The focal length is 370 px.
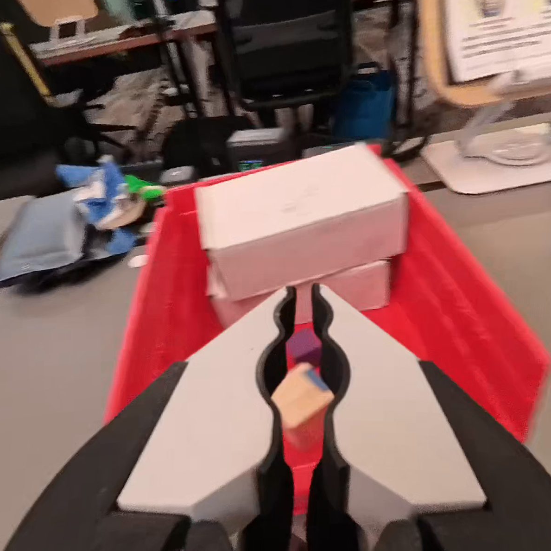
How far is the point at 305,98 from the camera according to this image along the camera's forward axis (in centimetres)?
169.8

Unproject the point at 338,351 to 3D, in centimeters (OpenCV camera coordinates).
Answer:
(1.8, 2.1, 9.7)

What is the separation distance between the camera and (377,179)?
308mm

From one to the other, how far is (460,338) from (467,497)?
200mm

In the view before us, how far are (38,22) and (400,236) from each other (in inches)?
108.31

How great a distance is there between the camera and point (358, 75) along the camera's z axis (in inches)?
93.62

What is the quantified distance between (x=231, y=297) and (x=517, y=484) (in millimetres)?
266

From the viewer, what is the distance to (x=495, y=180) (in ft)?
1.57

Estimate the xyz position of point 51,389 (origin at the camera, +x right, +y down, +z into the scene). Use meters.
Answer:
(-0.203, 0.109, 0.354)

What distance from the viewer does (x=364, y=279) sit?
1.050 feet

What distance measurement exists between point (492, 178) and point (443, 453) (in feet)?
1.69

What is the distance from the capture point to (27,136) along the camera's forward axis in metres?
1.70

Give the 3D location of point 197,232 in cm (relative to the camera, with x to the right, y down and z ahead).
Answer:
(-7.5, -3.9, 40.1)

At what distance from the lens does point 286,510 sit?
0.21m

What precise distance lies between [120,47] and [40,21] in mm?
657

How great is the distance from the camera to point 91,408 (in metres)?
0.32

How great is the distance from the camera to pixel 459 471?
0.202ft

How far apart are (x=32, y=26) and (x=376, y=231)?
9.273ft
